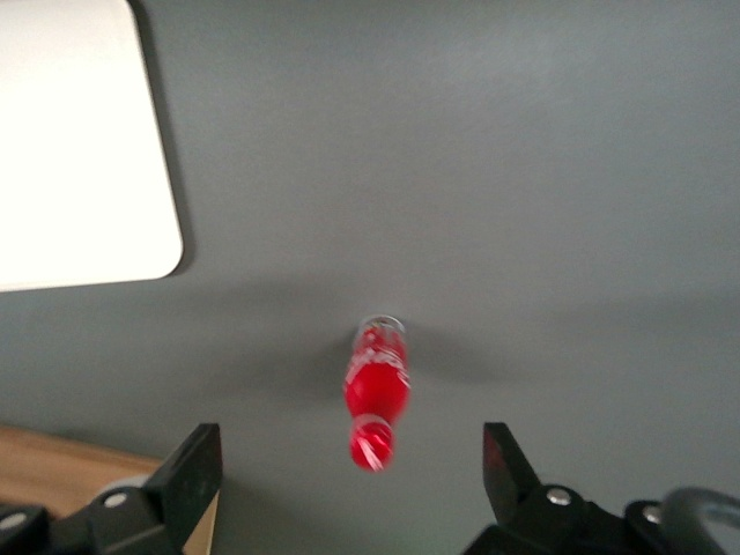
<question>Distance of point (696, 363) from the lens?</question>
<answer>441mm</answer>
<question>How far does point (382, 226) lie from the point of view of this shot?</question>
<answer>414mm</answer>
<question>I want to know how far point (241, 359) is from the camera.</question>
<answer>455mm</answer>
<question>Does the gap between the lens and point (141, 180) exceed 180mm? Reply YES or NO.</question>
<answer>YES</answer>
<question>Give me the depth of point (463, 59).</question>
<answer>374mm</answer>
<question>What's the depth of point (235, 199) in this frame?</question>
<answer>411mm</answer>
